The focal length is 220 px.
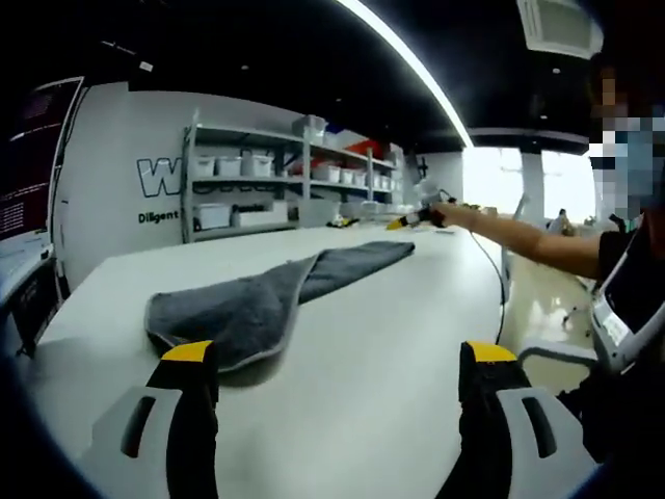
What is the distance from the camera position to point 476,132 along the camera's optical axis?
4.165 m

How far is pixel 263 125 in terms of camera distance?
2.821 metres

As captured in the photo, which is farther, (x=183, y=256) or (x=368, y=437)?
(x=183, y=256)

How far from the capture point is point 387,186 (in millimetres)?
4364

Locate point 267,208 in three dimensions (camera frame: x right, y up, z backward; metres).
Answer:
(-0.964, 0.558, -2.923)

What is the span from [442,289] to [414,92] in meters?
3.981

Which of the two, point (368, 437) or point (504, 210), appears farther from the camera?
point (504, 210)

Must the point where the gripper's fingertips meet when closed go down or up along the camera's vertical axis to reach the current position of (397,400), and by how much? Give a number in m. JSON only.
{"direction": "down", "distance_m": 0.069}

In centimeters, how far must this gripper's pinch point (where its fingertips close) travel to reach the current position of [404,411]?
8.9

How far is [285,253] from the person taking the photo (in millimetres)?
707

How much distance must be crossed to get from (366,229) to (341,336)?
1145mm

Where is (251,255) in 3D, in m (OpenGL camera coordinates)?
(-0.273, -0.021, -0.672)

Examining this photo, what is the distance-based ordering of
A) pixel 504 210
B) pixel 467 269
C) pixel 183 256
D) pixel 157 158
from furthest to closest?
pixel 504 210 > pixel 157 158 > pixel 183 256 > pixel 467 269

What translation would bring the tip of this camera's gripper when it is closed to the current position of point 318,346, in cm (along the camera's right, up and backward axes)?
(-1.8, -5.4, -9.6)

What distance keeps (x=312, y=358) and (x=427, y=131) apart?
584.3 centimetres

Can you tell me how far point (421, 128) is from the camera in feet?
14.627

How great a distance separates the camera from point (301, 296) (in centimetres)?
33.4

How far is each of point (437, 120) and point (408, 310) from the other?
5208 millimetres

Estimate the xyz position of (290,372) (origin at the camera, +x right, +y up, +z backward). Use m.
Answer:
(-0.043, -0.113, -0.177)

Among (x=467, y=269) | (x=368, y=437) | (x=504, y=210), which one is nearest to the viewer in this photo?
(x=368, y=437)

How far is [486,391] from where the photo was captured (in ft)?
0.201

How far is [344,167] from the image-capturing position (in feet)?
14.127

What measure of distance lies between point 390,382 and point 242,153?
321.6 centimetres

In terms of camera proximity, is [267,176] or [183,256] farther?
[267,176]

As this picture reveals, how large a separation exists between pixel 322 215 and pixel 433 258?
2.207 meters

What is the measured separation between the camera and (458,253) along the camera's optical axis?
65.6 centimetres

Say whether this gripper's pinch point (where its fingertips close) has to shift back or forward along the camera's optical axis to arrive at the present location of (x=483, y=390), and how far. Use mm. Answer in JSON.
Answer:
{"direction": "back", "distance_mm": 62}
